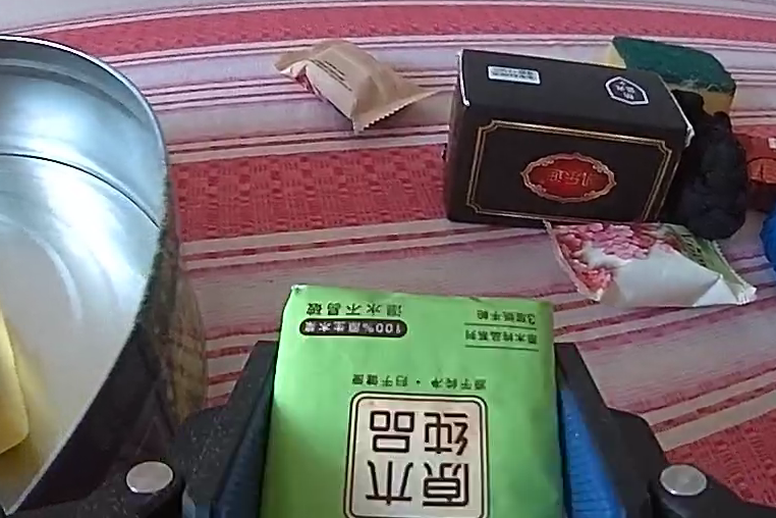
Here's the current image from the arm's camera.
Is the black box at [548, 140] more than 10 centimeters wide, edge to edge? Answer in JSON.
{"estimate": false}
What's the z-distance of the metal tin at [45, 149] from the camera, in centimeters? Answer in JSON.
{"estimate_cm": 25.4}
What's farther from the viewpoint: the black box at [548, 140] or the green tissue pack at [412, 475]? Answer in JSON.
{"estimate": "black box"}
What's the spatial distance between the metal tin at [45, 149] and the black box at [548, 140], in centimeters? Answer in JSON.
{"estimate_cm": 21.9}
